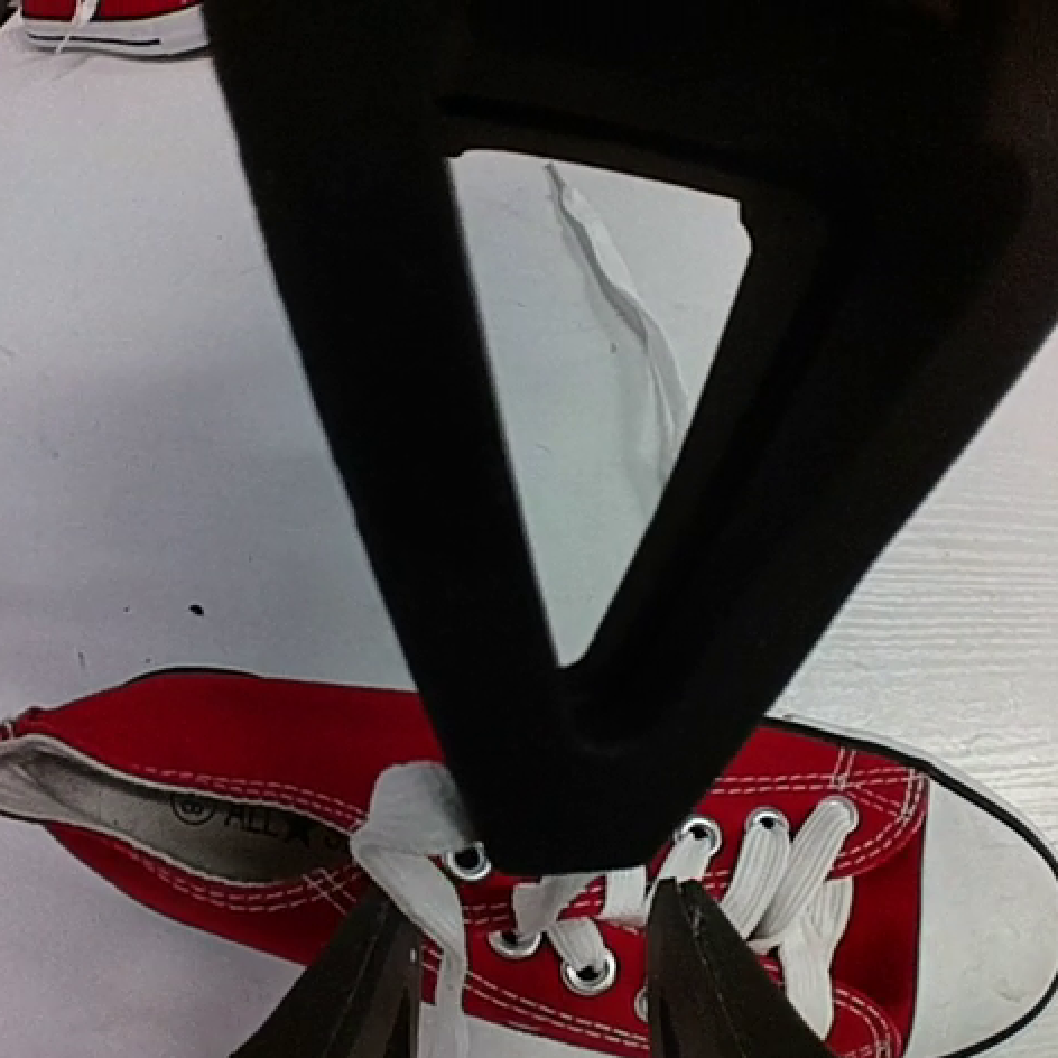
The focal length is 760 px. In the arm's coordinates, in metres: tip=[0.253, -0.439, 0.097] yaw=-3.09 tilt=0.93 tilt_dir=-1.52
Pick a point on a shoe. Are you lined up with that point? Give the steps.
Shoe: at (240, 803)
Spot straight below the gripper: (549, 904)
Gap right in the image ≈ -0.061 m
Gap up in the image ≈ 0.017 m
Image right, in the arm's axes = (cos(yaw), sin(yaw)) = (cos(-3.09), sin(-3.09)) = (-0.999, -0.052)
Image up, in the arm's axes = (-sin(yaw), cos(yaw)) = (0.052, -0.999)
Move = gap right × image right + gap up × image up = -0.061 × (-0.999, -0.052) + 0.017 × (0.052, -0.999) = (0.062, -0.014) m
Target = tip + move = (0.253, -0.439) + (0.062, -0.014) = (0.315, -0.453) m
Length of the move = √(0.062² + (-0.014)²) = 0.064 m
Lined up (within 0.02 m)? 0.064 ≥ 0.02, so no
